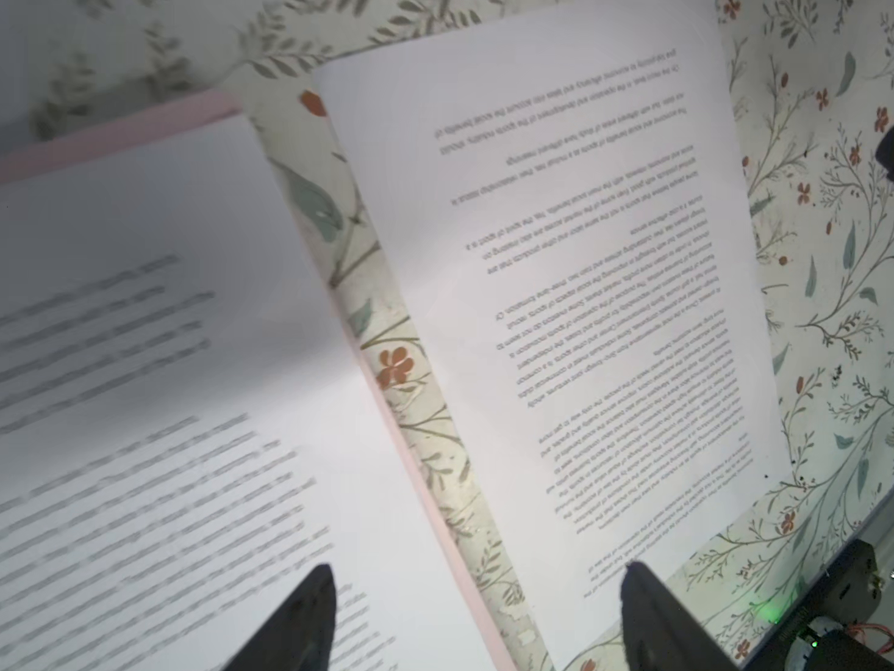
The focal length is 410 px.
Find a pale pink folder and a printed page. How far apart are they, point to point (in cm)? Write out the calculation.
Pale pink folder: at (157, 124), depth ≈ 13.2 cm
Printed page: at (539, 136), depth ≈ 18.6 cm
Difference in the image plane ≈ 13.3 cm
Depth difference = 18.6 − 13.2 = 5.4 cm
Straight-line distance = √(difference in the image plane² + depth difference²) = √(13.3² + 5.4²) = 14.4 cm
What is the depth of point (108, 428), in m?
0.13
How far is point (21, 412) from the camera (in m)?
0.12
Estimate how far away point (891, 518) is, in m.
0.36
